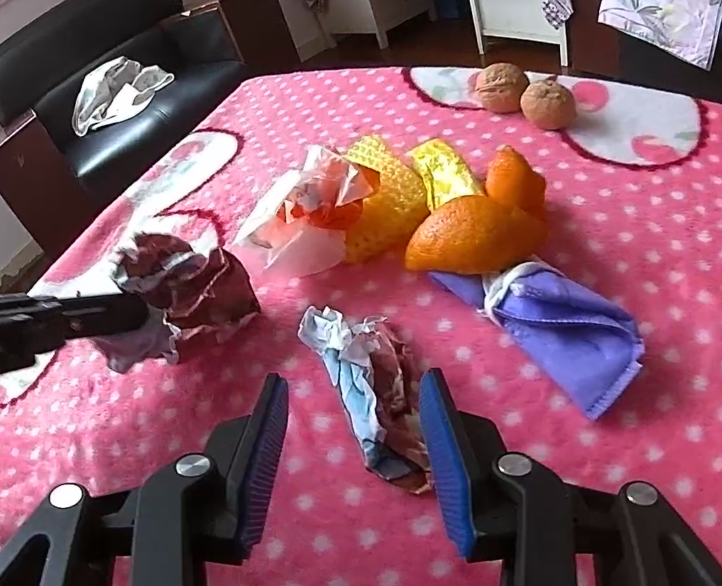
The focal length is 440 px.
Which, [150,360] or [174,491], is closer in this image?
[174,491]

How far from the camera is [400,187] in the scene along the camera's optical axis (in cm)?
21.7

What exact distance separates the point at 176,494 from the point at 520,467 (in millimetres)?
65

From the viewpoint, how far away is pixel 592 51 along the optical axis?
44.38 inches

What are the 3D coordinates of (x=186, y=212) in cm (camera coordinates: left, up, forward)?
(13.1, 6.0, 30.7)

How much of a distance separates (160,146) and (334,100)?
32.54 inches

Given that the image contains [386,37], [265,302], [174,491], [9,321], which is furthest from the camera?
[386,37]

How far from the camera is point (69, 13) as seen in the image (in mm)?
1030

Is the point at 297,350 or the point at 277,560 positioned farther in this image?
the point at 297,350

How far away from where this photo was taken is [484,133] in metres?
0.27

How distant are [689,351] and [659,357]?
0.58 inches

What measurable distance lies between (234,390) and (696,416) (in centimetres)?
19.5

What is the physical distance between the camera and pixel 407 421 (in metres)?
0.15

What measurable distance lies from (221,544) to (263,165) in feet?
0.96

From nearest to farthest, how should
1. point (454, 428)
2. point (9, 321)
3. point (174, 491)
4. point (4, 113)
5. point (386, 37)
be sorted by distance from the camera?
point (174, 491) < point (454, 428) < point (9, 321) < point (4, 113) < point (386, 37)

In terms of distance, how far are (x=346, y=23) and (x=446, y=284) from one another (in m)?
2.10

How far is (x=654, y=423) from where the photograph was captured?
0.426 ft

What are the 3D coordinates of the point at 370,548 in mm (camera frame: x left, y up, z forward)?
(-4, -88, 132)

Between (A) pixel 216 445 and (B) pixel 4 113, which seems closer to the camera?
(A) pixel 216 445

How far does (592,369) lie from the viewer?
0.14m

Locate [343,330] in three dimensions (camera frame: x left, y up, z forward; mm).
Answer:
(7, -14, 166)

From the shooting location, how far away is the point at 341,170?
206 millimetres

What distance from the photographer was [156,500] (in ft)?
0.22
